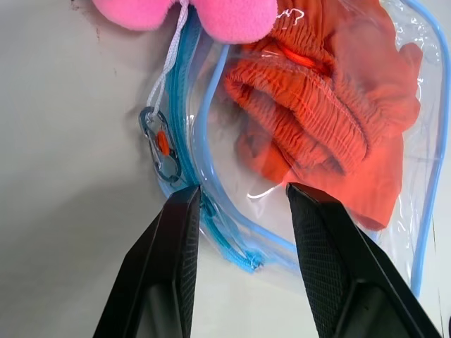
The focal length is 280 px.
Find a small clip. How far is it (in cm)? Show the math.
Location: (153, 126)
Endpoints: (147, 107), (174, 181)
Span in the image = √((174 - 147)² + (181 - 107)²) = 79 px
True span ≈ 3.4 cm
Depth = focal length · true span / span in the image = 280 · 3.4 / 79 = 12.1 cm
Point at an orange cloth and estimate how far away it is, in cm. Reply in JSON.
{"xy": [329, 116], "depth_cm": 12.7}
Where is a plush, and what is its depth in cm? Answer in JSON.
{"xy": [232, 21], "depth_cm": 10.2}
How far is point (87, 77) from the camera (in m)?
0.11
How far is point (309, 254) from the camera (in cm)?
7.9
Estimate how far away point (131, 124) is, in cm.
11.9
